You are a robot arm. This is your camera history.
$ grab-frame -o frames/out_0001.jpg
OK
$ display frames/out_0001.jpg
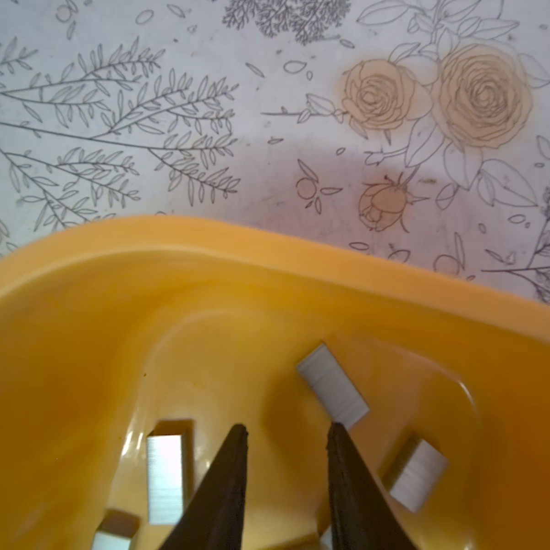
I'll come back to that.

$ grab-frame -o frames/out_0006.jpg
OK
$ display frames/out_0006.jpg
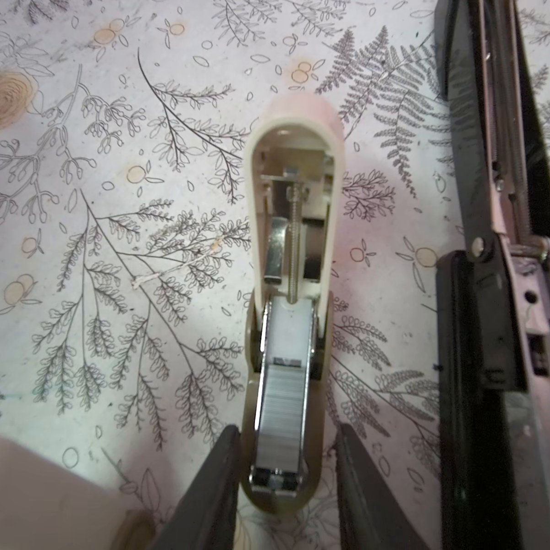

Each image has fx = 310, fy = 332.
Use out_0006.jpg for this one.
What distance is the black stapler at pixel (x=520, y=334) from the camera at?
8.5 centimetres
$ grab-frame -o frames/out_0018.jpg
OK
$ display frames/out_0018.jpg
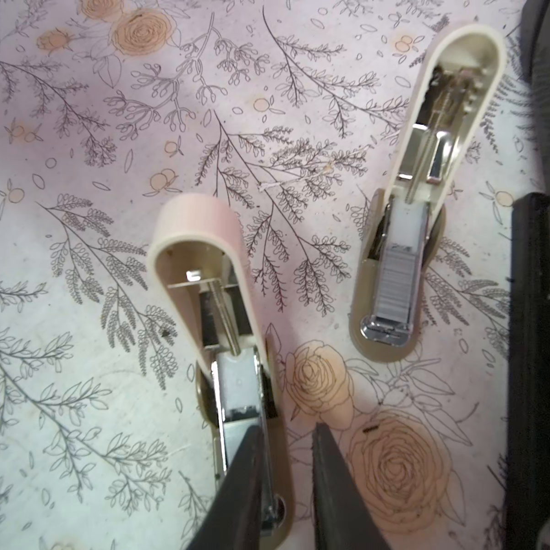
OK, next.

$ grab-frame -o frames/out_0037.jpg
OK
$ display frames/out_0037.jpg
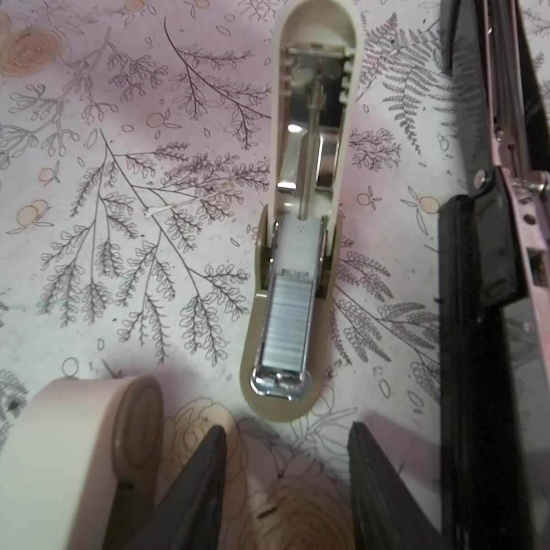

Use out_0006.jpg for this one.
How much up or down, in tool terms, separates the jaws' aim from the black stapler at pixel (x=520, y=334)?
up: 3.4 centimetres
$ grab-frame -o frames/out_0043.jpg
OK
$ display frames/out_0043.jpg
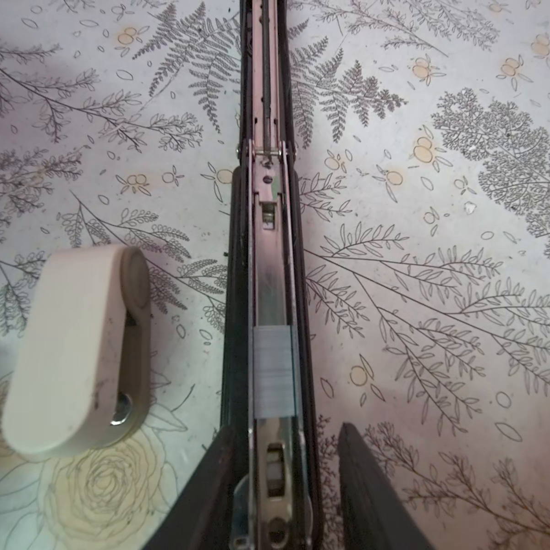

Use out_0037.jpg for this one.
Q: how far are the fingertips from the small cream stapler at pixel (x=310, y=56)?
10.1 centimetres
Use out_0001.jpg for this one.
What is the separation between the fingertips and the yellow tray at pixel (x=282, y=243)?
7.0 centimetres
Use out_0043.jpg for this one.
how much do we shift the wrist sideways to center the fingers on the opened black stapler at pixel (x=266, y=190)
left: 0.7 centimetres
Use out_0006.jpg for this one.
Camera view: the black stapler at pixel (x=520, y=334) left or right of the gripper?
right
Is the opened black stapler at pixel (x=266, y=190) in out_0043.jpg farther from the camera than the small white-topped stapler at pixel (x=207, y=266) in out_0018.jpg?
yes
